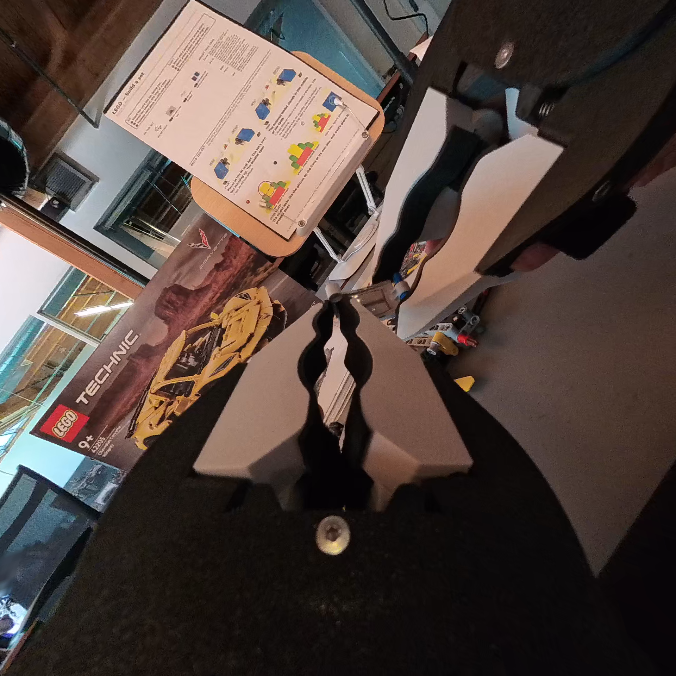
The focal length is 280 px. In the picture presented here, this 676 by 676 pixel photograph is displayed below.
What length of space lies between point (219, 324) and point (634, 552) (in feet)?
1.53

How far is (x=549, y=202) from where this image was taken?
0.08 m

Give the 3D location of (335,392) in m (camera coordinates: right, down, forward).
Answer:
(-0.003, 0.062, 0.325)

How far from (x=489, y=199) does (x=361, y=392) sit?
0.08m

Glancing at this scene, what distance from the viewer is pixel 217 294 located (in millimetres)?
448

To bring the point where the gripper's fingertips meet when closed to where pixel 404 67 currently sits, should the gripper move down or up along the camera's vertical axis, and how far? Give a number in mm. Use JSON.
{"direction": "up", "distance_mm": 637}

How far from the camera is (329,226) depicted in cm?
215.7

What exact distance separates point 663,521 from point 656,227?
0.16m

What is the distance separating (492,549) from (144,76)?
0.83 meters

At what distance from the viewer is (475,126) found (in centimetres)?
11.7

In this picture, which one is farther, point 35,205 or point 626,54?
point 35,205

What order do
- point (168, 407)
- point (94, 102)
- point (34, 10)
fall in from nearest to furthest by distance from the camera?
point (168, 407) → point (34, 10) → point (94, 102)

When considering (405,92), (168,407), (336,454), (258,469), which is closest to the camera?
(258,469)

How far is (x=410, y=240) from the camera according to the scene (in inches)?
5.84

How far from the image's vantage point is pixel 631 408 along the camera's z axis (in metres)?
0.12

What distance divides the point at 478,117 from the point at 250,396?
5.45 inches

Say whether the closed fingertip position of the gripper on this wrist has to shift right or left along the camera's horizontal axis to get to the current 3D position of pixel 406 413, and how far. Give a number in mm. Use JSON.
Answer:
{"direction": "right", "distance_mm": 19}

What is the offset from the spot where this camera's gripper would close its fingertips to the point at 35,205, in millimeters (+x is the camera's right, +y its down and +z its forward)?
(-3083, -1331, 2734)

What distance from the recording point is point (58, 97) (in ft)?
9.22

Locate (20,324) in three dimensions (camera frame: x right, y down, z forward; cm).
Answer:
(-348.6, -14.5, 311.2)

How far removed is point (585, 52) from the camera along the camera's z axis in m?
0.07

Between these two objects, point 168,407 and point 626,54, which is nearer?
point 626,54

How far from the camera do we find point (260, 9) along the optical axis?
327.1 cm

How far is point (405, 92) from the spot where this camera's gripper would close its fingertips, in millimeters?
2351

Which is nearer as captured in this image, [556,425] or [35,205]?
[556,425]

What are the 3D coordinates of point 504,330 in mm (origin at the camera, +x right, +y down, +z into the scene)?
(116, -6, 198)

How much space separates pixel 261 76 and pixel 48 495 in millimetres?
1418
